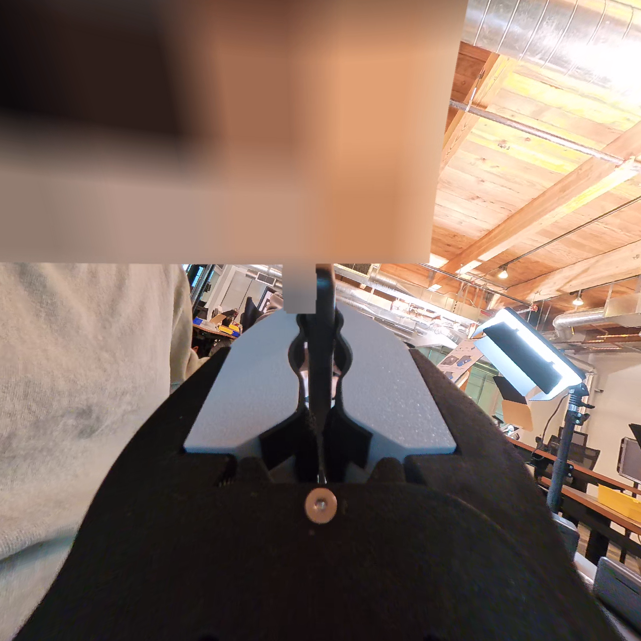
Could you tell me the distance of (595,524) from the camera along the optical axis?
1.56 metres

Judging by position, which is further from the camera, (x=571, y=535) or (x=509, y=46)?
(x=509, y=46)

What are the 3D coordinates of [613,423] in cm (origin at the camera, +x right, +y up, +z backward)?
(463.2, -162.5, -425.7)

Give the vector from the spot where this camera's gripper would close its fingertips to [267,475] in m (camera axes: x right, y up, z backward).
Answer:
(-0.011, -0.042, 0.087)

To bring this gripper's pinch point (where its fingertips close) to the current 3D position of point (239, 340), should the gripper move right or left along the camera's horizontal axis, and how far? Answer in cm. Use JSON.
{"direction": "left", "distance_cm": 2.9}

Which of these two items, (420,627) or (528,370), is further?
(528,370)

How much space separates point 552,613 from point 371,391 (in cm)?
4.9

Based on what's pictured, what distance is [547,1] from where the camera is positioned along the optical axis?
1.19 meters

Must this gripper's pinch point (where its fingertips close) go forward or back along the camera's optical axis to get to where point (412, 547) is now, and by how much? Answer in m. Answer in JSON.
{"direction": "back", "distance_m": 0.100}

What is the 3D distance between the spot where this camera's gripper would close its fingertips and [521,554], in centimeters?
11.6

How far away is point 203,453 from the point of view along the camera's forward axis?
6.2 centimetres

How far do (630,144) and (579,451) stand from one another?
109.55 inches

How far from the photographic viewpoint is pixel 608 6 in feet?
3.88

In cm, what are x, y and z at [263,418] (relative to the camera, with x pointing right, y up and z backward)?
(-1.5, -2.6, -7.0)

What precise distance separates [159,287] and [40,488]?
181 millimetres

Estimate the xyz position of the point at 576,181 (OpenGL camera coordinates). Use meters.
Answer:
(2.352, 1.273, -2.468)

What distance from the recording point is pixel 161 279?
0.939 feet

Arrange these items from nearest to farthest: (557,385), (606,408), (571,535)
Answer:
(571,535) → (557,385) → (606,408)

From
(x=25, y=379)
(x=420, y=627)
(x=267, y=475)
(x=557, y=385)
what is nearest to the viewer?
(x=420, y=627)

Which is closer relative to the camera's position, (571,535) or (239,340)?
(239,340)

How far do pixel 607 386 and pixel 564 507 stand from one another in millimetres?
4377

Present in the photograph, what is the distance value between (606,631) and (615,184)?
333.7cm

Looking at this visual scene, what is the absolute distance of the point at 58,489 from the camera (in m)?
0.16

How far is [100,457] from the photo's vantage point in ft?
0.67

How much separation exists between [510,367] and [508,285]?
496.7 cm

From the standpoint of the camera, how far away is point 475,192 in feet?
10.57

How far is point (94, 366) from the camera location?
19.4 cm
